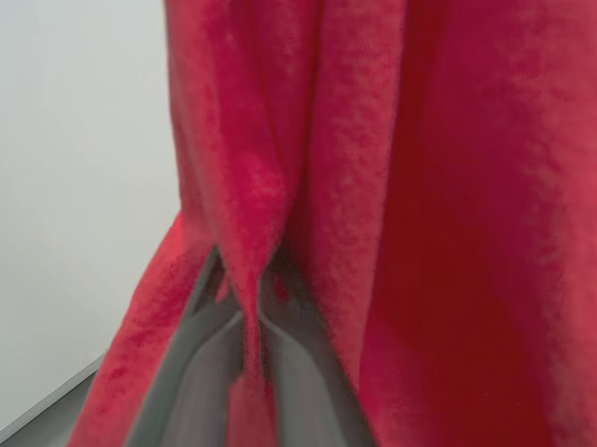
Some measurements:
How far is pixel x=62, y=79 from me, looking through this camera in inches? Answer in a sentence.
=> I'd estimate 18.9 inches.
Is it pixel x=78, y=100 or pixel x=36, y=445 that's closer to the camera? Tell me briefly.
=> Pixel x=78, y=100.
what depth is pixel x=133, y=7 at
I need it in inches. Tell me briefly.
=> Roughly 20.7 inches from the viewpoint.
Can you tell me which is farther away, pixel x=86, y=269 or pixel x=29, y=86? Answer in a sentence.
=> It would be pixel x=86, y=269.
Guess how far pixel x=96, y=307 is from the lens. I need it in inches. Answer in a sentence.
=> The camera is 24.1 inches from pixel x=96, y=307.
